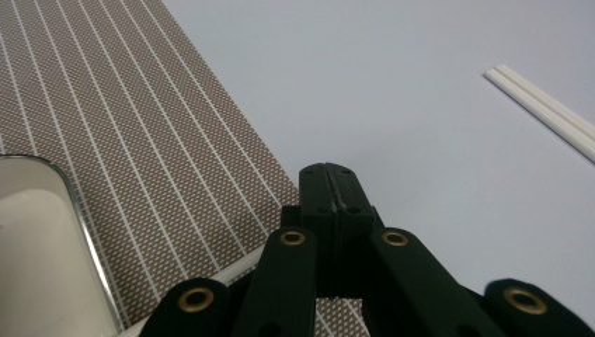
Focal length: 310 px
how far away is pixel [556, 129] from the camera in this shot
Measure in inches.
about 7.2in
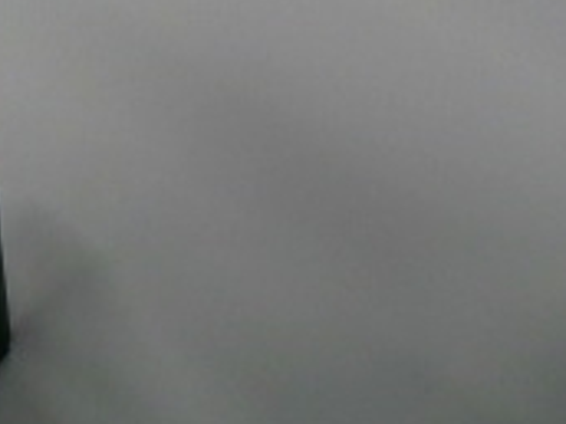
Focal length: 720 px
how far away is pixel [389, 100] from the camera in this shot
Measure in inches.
about 5.7in
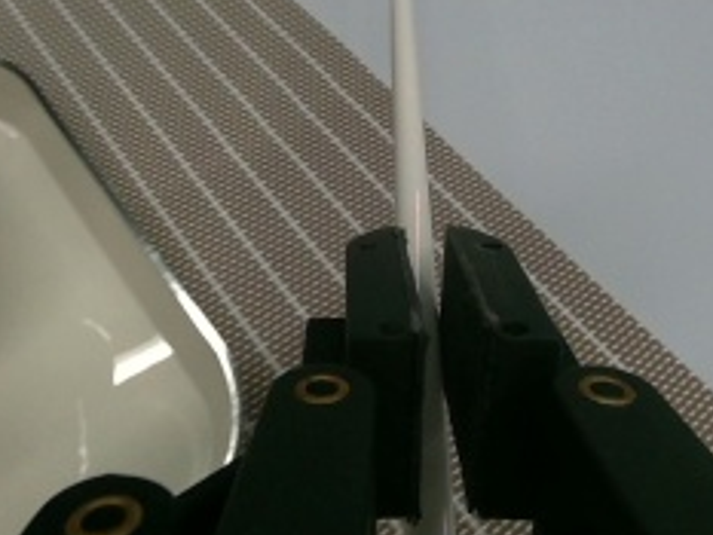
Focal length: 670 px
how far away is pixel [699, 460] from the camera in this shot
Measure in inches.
about 2.4in
